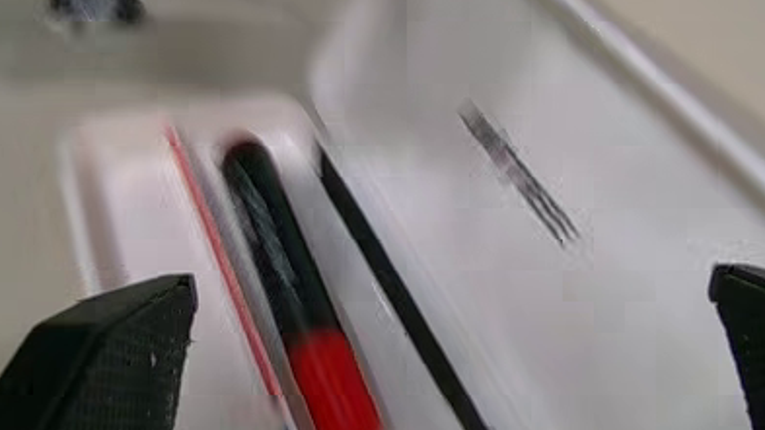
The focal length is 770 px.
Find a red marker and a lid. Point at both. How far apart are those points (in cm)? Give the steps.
Red marker: pixel (331, 384), depth ≈ 20.8 cm
Lid: pixel (551, 195), depth ≈ 20.3 cm
Difference in the image plane ≈ 7.7 cm
Depth difference = 20.8 - 20.3 = 0.5 cm
Distance = √(difference in the image plane² + depth difference²) = √(7.7² + 0.5²) = 7.7 cm
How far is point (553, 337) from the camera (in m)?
0.198
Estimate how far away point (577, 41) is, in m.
0.203
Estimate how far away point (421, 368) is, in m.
0.229
